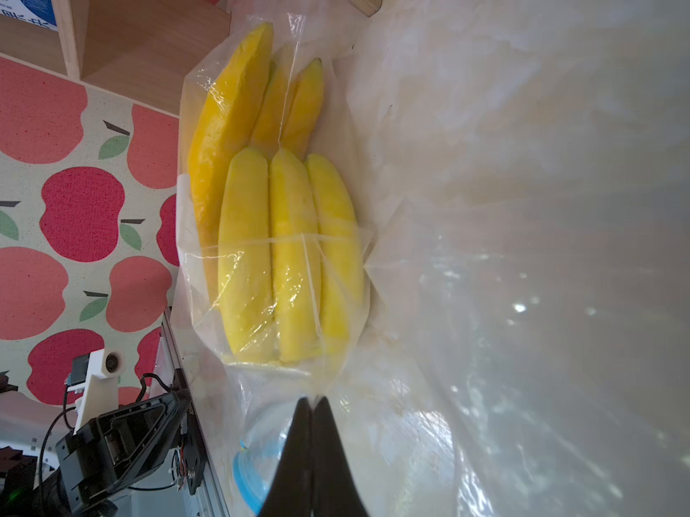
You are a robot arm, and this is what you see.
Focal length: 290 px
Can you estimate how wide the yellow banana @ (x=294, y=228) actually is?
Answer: 3.0 centimeters
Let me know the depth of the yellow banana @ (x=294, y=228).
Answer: 18.2 centimeters
